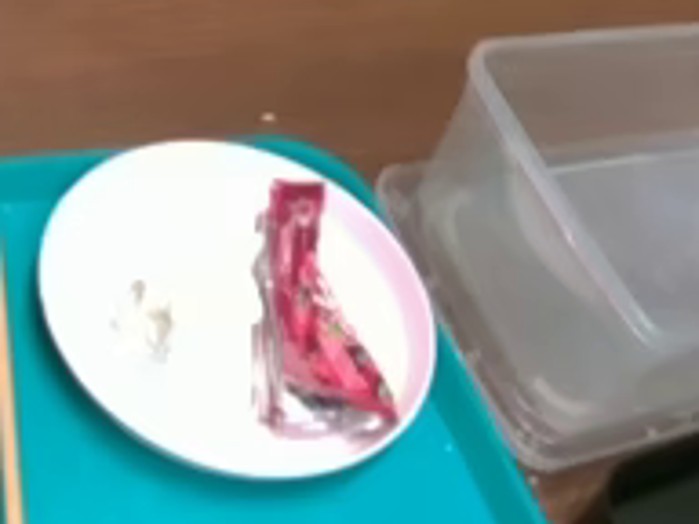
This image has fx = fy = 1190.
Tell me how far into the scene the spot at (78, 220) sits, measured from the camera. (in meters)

About 0.533m.

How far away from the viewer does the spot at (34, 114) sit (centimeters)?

About 59.8cm.

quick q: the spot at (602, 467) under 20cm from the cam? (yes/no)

No.

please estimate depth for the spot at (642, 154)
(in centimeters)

About 74.7cm.

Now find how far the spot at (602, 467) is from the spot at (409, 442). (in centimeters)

About 10.7cm.

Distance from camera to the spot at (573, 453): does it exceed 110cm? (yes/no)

No.

